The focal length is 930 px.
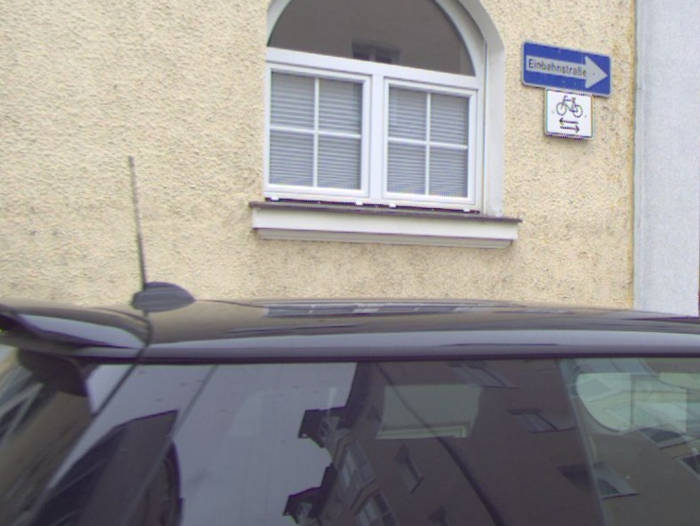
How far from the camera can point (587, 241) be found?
21.7 ft

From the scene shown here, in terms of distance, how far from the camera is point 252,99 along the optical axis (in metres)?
5.57

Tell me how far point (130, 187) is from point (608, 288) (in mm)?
3461

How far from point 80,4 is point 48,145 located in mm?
750

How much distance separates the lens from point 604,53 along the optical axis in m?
6.63

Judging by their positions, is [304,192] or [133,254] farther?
[304,192]

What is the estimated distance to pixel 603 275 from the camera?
21.9 feet

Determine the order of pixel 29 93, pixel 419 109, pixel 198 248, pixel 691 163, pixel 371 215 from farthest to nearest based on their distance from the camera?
pixel 691 163 → pixel 419 109 → pixel 371 215 → pixel 198 248 → pixel 29 93

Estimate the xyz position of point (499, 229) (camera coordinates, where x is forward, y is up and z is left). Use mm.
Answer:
(6234, 217, -1017)

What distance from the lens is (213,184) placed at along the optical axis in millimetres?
5458

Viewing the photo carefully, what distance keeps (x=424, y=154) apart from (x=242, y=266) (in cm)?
160

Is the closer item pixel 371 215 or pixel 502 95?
pixel 371 215

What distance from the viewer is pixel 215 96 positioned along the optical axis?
18.0ft

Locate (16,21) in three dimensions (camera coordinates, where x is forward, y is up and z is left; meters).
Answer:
(5.01, 1.20, 1.71)

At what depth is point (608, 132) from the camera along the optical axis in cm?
668

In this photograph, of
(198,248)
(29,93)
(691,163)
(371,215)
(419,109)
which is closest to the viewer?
(29,93)

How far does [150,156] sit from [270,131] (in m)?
0.93

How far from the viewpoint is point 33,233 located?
5036 millimetres

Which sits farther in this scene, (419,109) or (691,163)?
(691,163)

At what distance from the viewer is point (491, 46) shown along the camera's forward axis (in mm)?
6413

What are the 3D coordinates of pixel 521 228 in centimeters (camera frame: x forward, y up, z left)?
(638, 23, -120)

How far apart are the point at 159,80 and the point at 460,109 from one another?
2204 mm

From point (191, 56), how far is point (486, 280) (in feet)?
7.71
